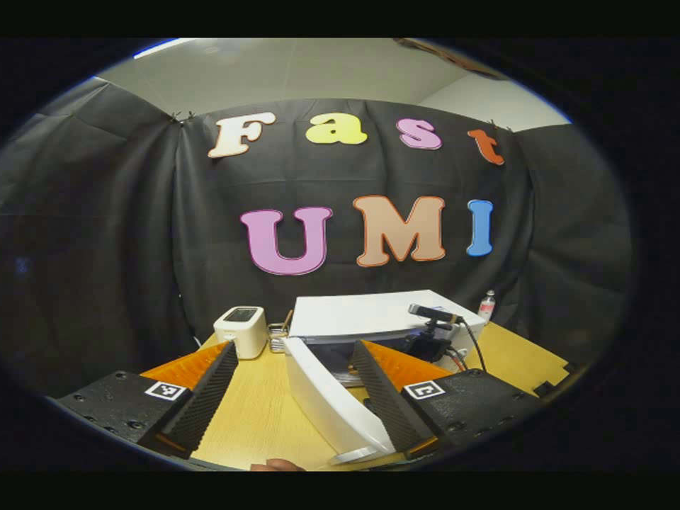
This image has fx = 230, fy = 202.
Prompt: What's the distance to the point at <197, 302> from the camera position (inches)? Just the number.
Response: 27.4

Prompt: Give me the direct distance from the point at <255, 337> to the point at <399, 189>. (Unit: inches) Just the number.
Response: 29.8

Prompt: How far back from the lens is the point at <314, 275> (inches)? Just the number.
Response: 30.5

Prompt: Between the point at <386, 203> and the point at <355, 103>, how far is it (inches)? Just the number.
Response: 19.2

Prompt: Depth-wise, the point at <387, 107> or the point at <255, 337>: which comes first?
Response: point at <255, 337>

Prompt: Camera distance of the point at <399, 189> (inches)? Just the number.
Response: 31.7

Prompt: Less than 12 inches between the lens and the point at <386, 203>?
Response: No

